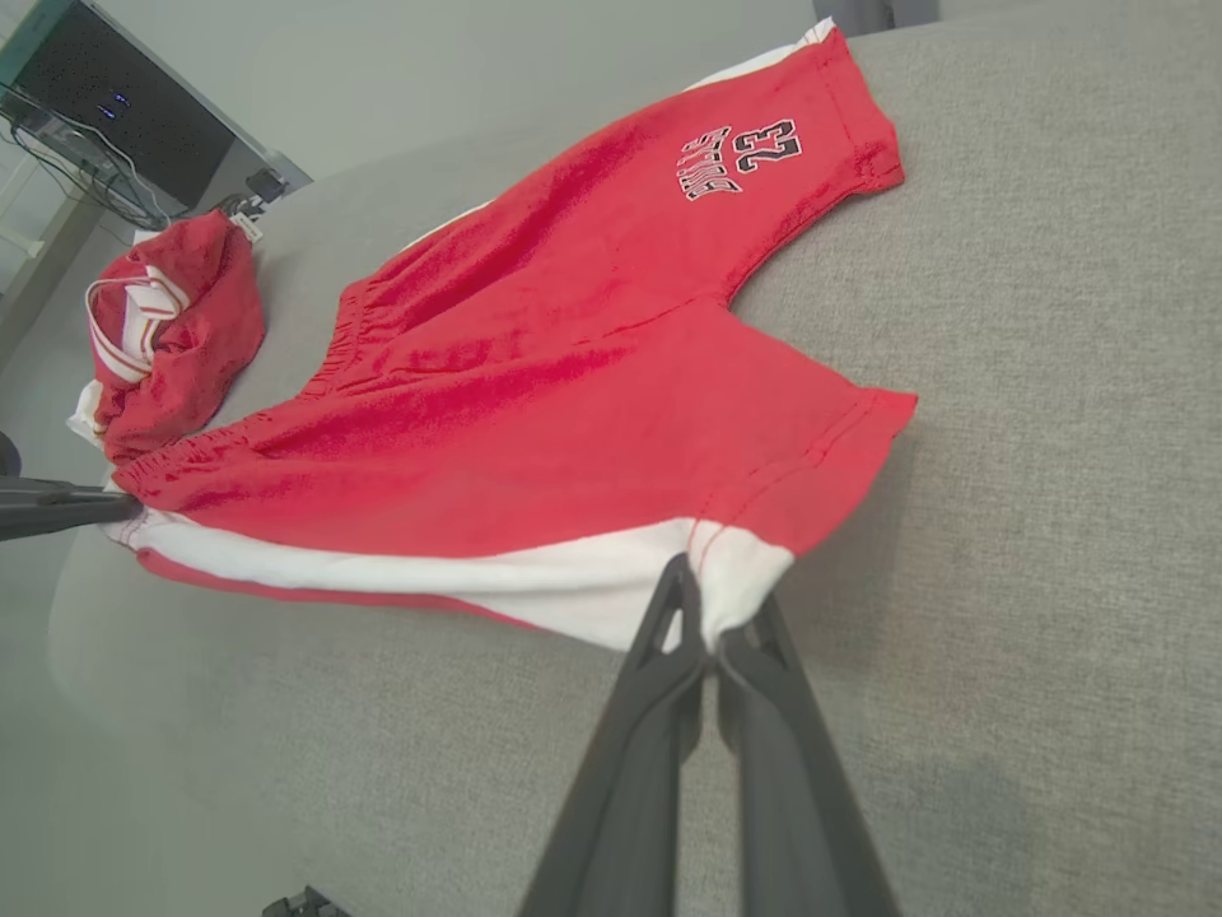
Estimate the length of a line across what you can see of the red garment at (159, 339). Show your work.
Actual size ≈ 12.6 cm
Edges: (95, 372), (258, 291)
Apparent size = √((258 - 95)² + (372 - 291)²) = 182 px
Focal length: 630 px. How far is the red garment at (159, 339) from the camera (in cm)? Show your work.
Depth = focal length · actual size / apparent size = 630 · 12.6 / 182 = 43.6 cm
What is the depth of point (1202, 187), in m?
0.21
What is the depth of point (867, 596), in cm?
20.4
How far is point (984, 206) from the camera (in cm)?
24.3
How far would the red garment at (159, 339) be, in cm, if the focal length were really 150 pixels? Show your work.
Depth = focal length · actual size / apparent size = 150 · 12.6 / 182 = 10.4 cm
